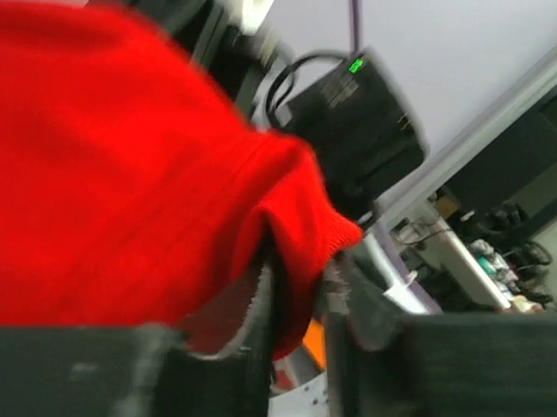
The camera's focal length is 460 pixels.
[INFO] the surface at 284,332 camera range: 12.5 centimetres
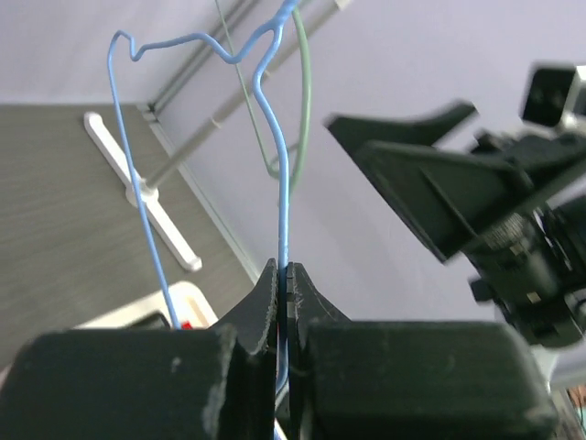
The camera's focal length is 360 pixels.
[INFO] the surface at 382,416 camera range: 2.9 centimetres
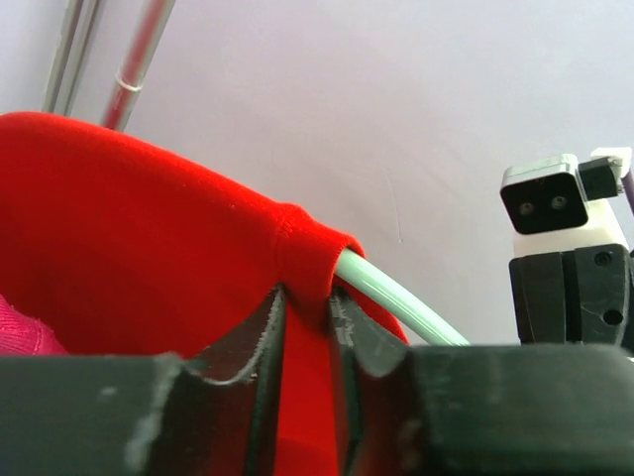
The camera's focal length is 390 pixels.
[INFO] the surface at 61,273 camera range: 18.6 centimetres
